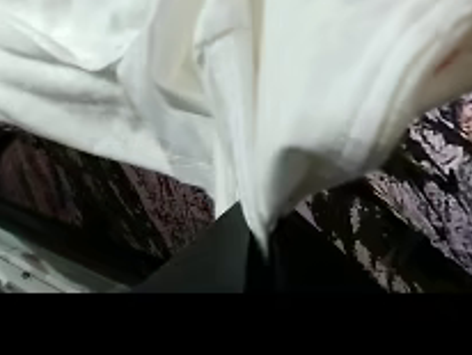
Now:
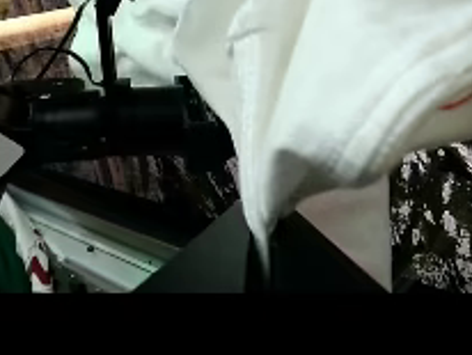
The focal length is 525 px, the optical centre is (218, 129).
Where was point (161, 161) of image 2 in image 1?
[71, 178]
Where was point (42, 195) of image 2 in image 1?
out of view
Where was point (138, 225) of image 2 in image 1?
[67, 246]
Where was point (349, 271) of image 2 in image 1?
on the gripper
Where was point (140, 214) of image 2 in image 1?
[66, 234]
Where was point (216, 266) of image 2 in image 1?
on the gripper
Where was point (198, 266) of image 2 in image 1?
on the gripper
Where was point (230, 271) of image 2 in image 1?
on the gripper
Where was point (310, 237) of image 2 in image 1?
on the gripper
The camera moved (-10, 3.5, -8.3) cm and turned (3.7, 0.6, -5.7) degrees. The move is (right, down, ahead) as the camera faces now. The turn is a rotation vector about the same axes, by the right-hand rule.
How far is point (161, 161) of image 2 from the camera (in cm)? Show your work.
In image 1: (71, 178)
Lens distortion: small
Corrected for the turn = (71, 178) rotated by (-3.7, -0.6, 5.7) degrees = (58, 197)
Disparity in x = 58 - 161 = -103 px
Pixels from centre = 58 - 218 = -160 px
Depth = (focal length * move right - pixels from centre * move ahead) / disparity = (525 * (-10) - (-160) * (-8.3)) / (-103) = (-5250 - 1328) / (-103) = -6578 / (-103) = 63.9 cm
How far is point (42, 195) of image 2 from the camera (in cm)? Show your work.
In image 1: out of view, so can't triangulate
Depth by eye ~ 91.5 cm
